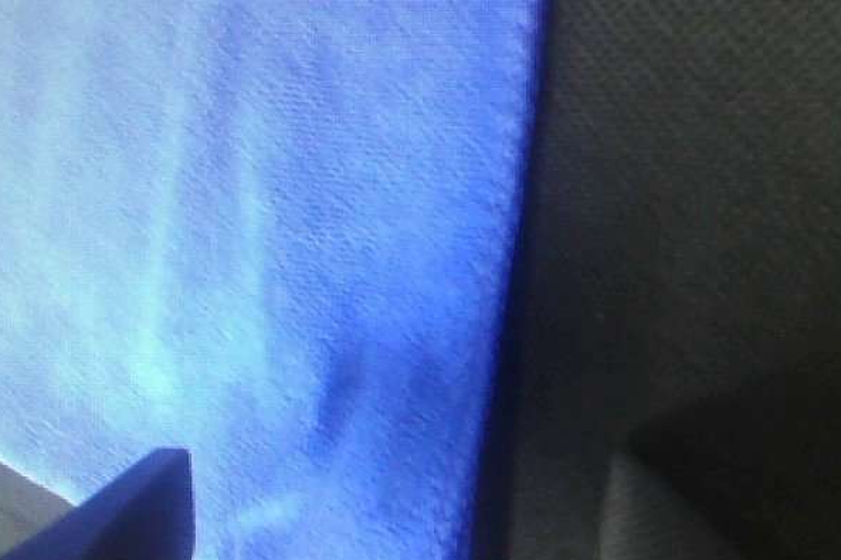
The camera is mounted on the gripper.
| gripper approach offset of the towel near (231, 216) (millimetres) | 56 |
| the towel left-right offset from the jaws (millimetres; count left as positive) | +37 |
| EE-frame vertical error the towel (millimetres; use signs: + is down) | -36 |
